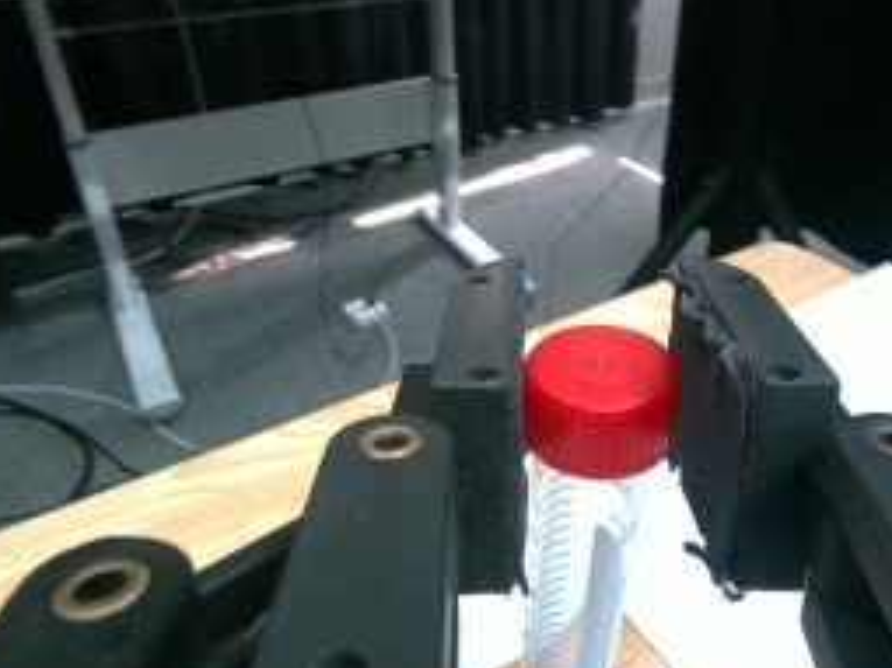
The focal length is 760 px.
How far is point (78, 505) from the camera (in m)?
0.377
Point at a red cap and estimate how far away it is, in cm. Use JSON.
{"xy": [603, 372], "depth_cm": 8.9}
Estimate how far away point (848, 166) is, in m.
1.319
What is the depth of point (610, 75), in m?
2.552
